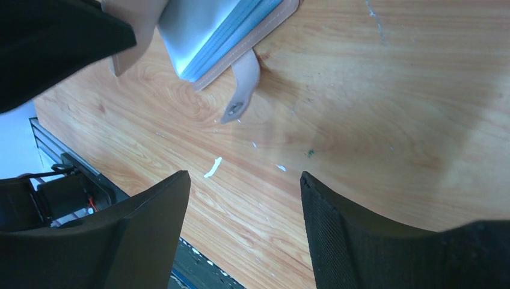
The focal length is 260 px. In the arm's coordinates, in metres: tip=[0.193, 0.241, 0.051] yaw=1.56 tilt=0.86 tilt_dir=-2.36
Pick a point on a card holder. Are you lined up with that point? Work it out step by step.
Card holder: at (211, 29)
Where the gripper would land if it went straight down: (278, 159)
Offset right in the image ~ -0.031 m
Offset up in the image ~ 0.082 m
Image right, in the arm's axes = (cos(yaw), sin(yaw)) = (cos(1.56), sin(1.56)) = (0.011, 1.000)
Image up, in the arm's axes = (-sin(yaw), cos(yaw)) = (-1.000, 0.011)
Move = offset right * image right + offset up * image up = -0.031 * (0.011, 1.000) + 0.082 * (-1.000, 0.011) = (-0.082, -0.030) m
New position = tip + move = (0.193, 0.241) + (-0.082, -0.030) = (0.111, 0.211) m
Distance to move = sqrt((-0.082)**2 + (-0.030)**2) = 0.087 m
Lined up (within 0.02 m)? 0.087 >= 0.02, so no
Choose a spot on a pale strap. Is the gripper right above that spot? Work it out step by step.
Pale strap: at (245, 65)
Where the gripper would land if it went straight down: (278, 159)
Offset right in the image ~ -0.024 m
Offset up in the image ~ 0.061 m
Image right, in the arm's axes = (cos(yaw), sin(yaw)) = (cos(1.56), sin(1.56)) = (0.011, 1.000)
Image up, in the arm's axes = (-sin(yaw), cos(yaw)) = (-1.000, 0.011)
Move = offset right * image right + offset up * image up = -0.024 * (0.011, 1.000) + 0.061 * (-1.000, 0.011) = (-0.061, -0.023) m
New position = tip + move = (0.193, 0.241) + (-0.061, -0.023) = (0.132, 0.218) m
Distance to move = sqrt((-0.061)**2 + (-0.023)**2) = 0.065 m
Lined up (within 0.02 m)? 0.065 >= 0.02, so no
